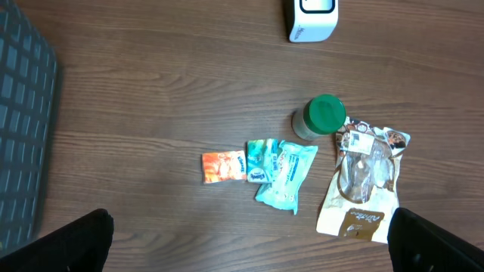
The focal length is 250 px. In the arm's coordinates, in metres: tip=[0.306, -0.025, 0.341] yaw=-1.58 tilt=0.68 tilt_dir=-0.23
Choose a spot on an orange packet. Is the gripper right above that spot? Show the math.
Orange packet: at (223, 166)
Where the gripper would land: (207, 194)
Error right in the image ≈ 0.025 m
Error up in the image ≈ 0.047 m
Image right, in the arm's axes = (cos(yaw), sin(yaw)) = (cos(-1.58), sin(-1.58)) = (-0.009, -1.000)
Image up, in the arm's axes = (-sin(yaw), cos(yaw)) = (1.000, -0.009)
Move = error right × image right + error up × image up = 0.025 × (-0.009, -1.000) + 0.047 × (1.000, -0.009) = (0.047, -0.025) m
New position = tip + move = (0.306, -0.025) + (0.047, -0.025) = (0.353, -0.050) m
Length of the move = √(0.047² + (-0.025)²) = 0.053 m
Lined up (within 0.02 m)? 0.053 ≥ 0.02, so no
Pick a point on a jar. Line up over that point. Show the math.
Jar: at (325, 113)
Where the gripper would land: (207, 194)
Error right in the image ≈ 0.184 m
Error up in the image ≈ 0.133 m
Image right, in the arm's axes = (cos(yaw), sin(yaw)) = (cos(-1.58), sin(-1.58)) = (-0.009, -1.000)
Image up, in the arm's axes = (-sin(yaw), cos(yaw)) = (1.000, -0.009)
Move = error right × image right + error up × image up = 0.184 × (-0.009, -1.000) + 0.133 × (1.000, -0.009) = (0.131, -0.185) m
New position = tip + move = (0.306, -0.025) + (0.131, -0.185) = (0.437, -0.210) m
Length of the move = √(0.131² + (-0.185)²) = 0.227 m
Lined up before the move (within 0.02 m)? 0.227 ≥ 0.02, so no
